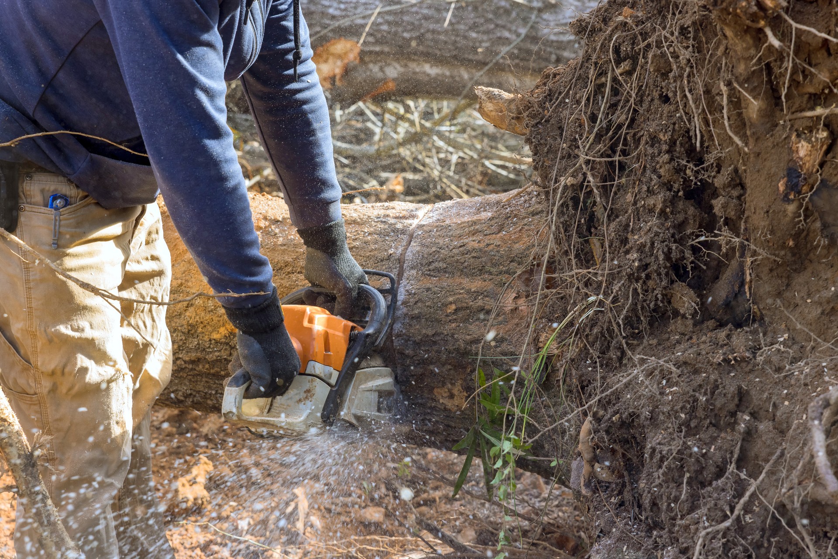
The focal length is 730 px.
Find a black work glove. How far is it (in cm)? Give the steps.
Location: (263, 349)
Edges: (257, 306), (270, 397)
Apparent size = √((270 - 257)² + (397 - 306)²) = 92 px
Physical size ≈ 16.0 cm
Distance = focal length × physical size / apparent size = 730 × 16.0 / 92 = 127.0 cm
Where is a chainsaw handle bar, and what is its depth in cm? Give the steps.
Location: (358, 337)
Edges: (327, 424), (379, 272)
Apparent size = √((379 - 327)² + (424 - 272)²) = 161 px
Physical size ≈ 31.2 cm
Distance = focal length × physical size / apparent size = 730 × 31.2 / 161 = 141.5 cm
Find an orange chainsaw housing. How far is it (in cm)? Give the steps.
Location: (317, 335)
Edges: (283, 306), (345, 356)
Apparent size = √((345 - 283)² + (356 - 306)²) = 80 px
Physical size ≈ 15.4 cm
Distance = focal length × physical size / apparent size = 730 × 15.4 / 80 = 140.5 cm
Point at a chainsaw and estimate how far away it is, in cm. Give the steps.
Location: (327, 368)
Edges: (258, 434), (396, 298)
Apparent size = √((396 - 258)² + (434 - 298)²) = 194 px
Physical size ≈ 37.1 cm
Distance = focal length × physical size / apparent size = 730 × 37.1 / 194 = 139.6 cm
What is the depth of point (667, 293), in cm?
117.3
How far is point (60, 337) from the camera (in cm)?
124.0
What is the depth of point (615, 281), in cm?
121.3
